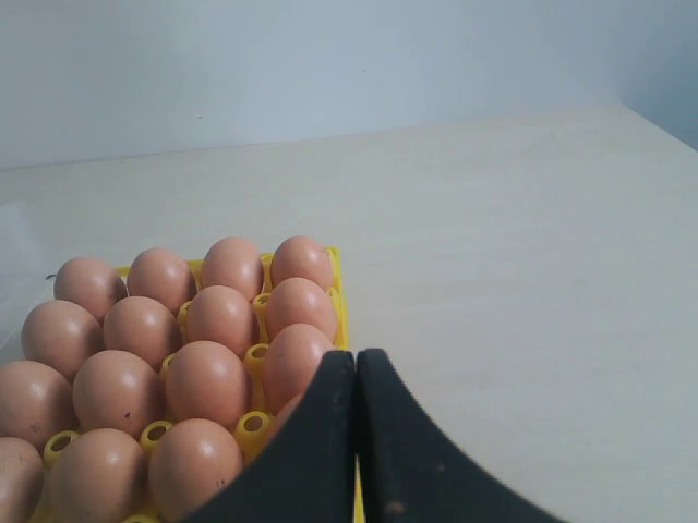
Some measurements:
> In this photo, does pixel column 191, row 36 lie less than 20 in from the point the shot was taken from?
no
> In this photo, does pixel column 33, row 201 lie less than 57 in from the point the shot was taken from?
yes
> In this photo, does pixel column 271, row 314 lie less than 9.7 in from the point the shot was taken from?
no
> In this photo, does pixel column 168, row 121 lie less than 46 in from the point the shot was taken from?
yes
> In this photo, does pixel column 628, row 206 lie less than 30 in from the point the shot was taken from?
yes
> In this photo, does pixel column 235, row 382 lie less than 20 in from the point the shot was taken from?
yes
